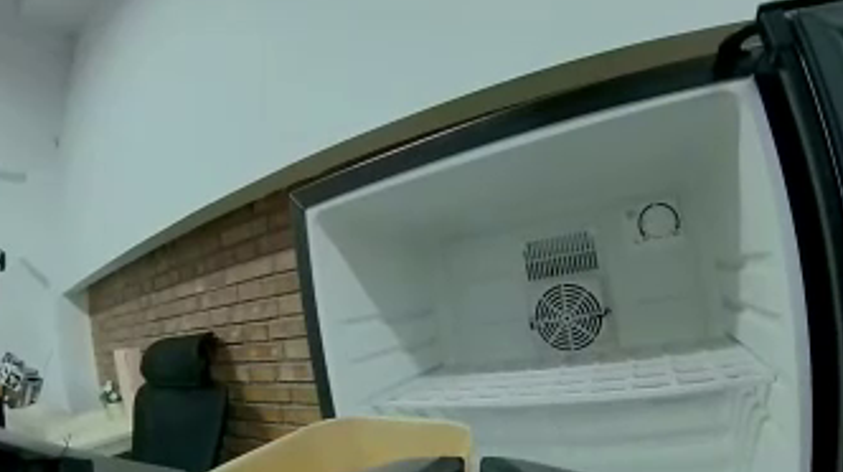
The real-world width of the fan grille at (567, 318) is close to 83 millimetres.
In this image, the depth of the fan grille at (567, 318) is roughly 456 millimetres.
